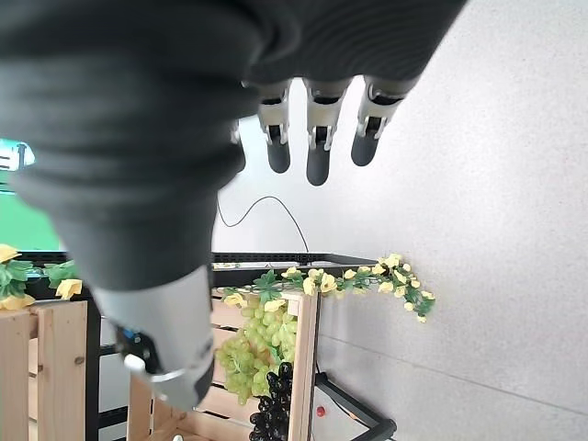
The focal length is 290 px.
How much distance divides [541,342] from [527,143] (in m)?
0.409

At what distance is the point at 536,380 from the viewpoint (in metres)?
0.584

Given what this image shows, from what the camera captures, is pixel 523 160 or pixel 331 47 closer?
pixel 331 47

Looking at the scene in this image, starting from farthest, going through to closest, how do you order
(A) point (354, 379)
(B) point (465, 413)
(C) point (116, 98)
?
(A) point (354, 379)
(B) point (465, 413)
(C) point (116, 98)

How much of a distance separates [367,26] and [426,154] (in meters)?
0.819

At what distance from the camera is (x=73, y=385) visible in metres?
0.392

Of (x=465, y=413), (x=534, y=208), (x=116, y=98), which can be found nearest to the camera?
(x=116, y=98)

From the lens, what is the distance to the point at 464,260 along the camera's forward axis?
69.4 centimetres

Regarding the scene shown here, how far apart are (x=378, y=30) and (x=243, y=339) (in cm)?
65.1

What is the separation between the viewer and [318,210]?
1.089m

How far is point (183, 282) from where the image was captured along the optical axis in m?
0.068

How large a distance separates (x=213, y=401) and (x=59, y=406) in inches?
15.66

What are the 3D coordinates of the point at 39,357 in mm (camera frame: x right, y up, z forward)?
(-296, -152, 358)

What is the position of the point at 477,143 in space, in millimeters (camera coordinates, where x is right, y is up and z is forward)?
(465, 213, 687)

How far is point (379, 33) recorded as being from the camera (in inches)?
2.76

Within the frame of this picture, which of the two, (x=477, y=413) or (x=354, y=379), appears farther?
(x=354, y=379)

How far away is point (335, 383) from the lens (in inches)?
38.27

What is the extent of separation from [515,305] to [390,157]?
1.582 ft

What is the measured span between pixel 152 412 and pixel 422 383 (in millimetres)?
661

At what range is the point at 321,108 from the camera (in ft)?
0.465

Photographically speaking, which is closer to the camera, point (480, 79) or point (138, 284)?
point (138, 284)

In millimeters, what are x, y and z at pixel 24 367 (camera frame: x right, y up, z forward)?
(-307, -161, 347)

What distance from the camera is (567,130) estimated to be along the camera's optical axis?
1.845 ft
